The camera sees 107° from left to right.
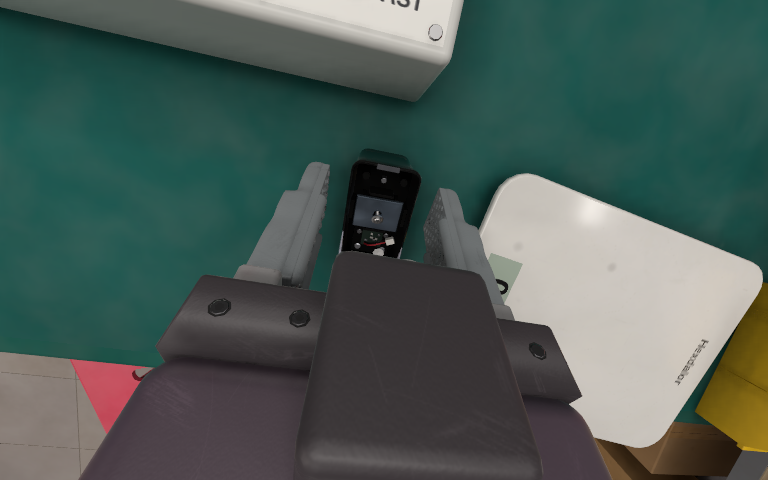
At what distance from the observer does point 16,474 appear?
3.509 ft

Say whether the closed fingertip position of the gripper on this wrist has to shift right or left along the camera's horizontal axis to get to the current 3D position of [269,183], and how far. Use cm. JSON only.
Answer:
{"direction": "left", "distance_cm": 7.1}

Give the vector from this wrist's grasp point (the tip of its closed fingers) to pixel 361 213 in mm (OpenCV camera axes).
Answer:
(-11, 7, 13)

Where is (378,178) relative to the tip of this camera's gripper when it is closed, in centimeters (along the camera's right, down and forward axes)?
(-0.1, -1.3, 1.2)

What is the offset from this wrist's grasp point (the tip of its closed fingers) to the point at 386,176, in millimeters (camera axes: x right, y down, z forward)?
(3, -14, 11)

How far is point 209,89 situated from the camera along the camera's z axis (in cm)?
16.9

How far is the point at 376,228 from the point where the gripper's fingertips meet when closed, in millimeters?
25

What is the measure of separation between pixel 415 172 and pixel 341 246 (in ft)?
0.203

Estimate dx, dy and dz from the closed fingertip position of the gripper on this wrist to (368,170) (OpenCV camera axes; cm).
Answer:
(-0.7, -1.5, 0.2)

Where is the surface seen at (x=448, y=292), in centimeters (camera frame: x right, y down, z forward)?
(1.2, 1.0, 5.4)

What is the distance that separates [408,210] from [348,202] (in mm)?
35

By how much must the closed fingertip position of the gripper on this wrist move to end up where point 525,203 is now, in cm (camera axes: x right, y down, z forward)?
(9.1, 0.0, 2.5)

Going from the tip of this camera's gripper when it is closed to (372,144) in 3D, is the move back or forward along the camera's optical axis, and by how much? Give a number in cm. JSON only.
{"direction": "forward", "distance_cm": 2.7}

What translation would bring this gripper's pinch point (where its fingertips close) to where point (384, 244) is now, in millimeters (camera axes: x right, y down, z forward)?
(2, 26, 30)

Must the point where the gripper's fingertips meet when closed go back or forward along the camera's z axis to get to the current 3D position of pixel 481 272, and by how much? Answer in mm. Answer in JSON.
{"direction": "back", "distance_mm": 49}

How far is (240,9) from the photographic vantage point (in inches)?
4.07

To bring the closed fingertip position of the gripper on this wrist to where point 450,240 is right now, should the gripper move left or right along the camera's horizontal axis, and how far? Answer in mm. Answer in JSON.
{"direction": "right", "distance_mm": 29}

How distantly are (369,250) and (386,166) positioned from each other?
2.43 inches

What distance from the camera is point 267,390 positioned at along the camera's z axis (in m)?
0.054

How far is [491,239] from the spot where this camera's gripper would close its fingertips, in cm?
8.0
